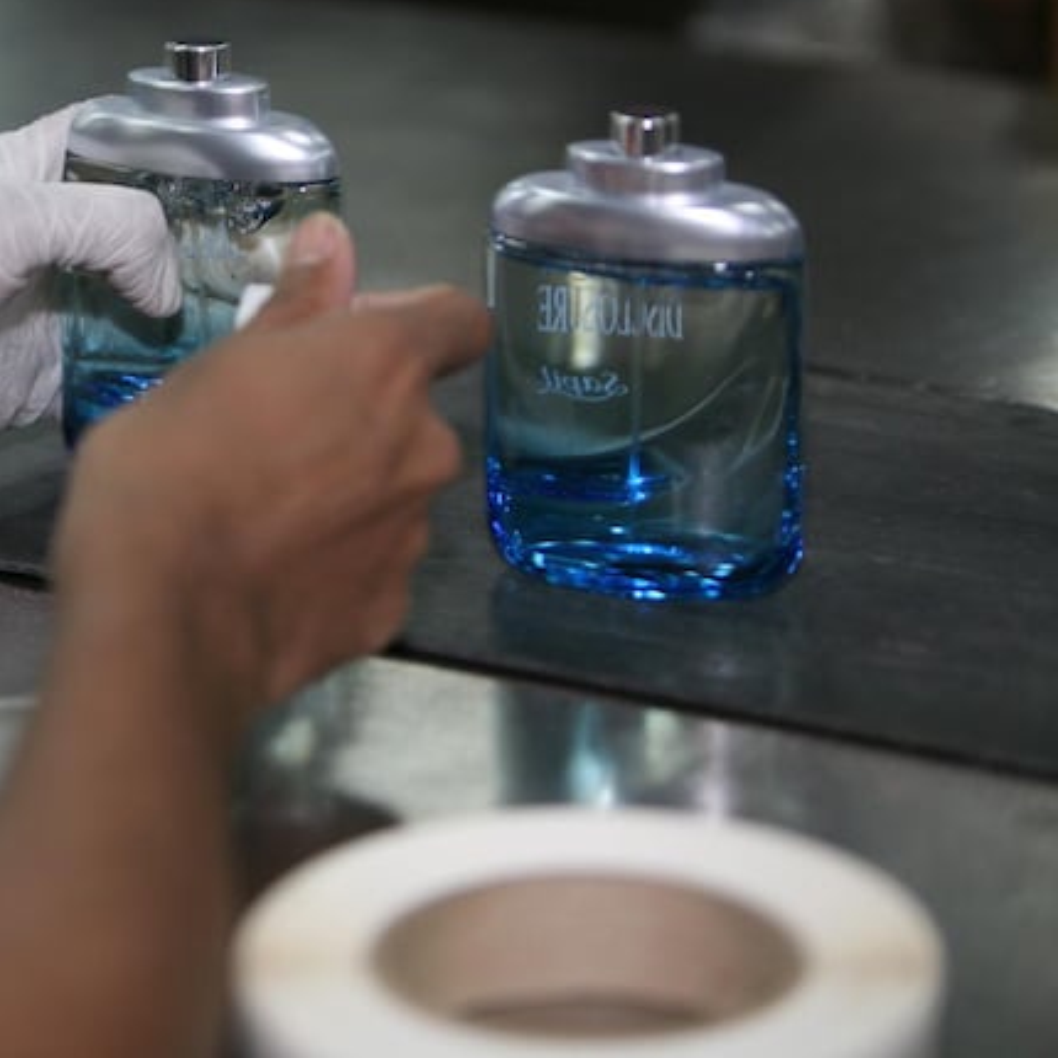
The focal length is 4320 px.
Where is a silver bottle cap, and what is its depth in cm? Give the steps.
Location: (648, 202)
Edges: (505, 188), (795, 217)
Size in pixels = √((795 − 505)² + (217 − 188)²) = 291 px
Physical size ≈ 6.6 cm
Depth = focal length × physical size ÷ size in pixels = 4320 × 6.6 ÷ 291 = 98.0 cm
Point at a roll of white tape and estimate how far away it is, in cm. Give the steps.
Location: (589, 946)
Edges: (239, 941), (938, 946)
Size in pixels = √((938 − 239)² + (946 − 941)²) = 699 px
Physical size ≈ 13.2 cm
Depth = focal length × physical size ÷ size in pixels = 4320 × 13.2 ÷ 699 = 81.6 cm
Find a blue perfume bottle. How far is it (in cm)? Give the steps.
Location: (643, 370)
Edges: (628, 114), (658, 596)
Size in pixels = √((658 − 628)² + (596 − 114)²) = 483 px
Physical size ≈ 11.2 cm
Depth = focal length × physical size ÷ size in pixels = 4320 × 11.2 ÷ 483 = 100.2 cm
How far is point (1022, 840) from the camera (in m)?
0.92
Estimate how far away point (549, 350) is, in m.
1.01
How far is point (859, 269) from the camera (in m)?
1.35
